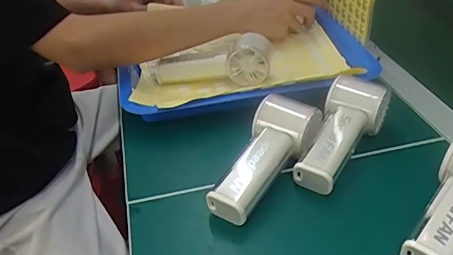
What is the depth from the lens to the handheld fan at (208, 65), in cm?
57.2
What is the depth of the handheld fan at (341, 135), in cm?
45.6
